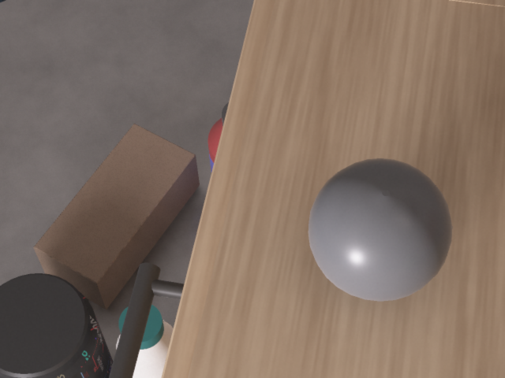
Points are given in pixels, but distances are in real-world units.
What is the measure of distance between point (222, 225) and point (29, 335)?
1.022 feet

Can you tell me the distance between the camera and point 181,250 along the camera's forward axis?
2.887 ft

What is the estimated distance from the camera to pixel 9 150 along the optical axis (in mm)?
940

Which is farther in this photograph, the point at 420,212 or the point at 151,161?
the point at 151,161

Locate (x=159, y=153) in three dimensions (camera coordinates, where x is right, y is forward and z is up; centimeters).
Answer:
(-8.0, 87.1, 3.0)

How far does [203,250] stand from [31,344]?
1.009ft

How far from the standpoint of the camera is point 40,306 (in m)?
0.721

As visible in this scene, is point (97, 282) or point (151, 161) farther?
point (151, 161)

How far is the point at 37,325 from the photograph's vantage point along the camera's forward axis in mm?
713

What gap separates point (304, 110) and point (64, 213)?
1.374 ft

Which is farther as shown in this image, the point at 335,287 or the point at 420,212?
the point at 335,287

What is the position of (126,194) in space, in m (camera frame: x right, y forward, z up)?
(-0.106, 0.851, -0.005)

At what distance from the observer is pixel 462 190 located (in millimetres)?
445

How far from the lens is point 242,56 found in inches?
19.53

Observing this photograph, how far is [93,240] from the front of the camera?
82.9cm

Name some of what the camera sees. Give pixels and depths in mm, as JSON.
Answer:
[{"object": "ball", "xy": [379, 229], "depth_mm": 375}]

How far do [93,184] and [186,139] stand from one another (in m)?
0.119

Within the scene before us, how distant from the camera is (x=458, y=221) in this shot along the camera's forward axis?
0.437 metres
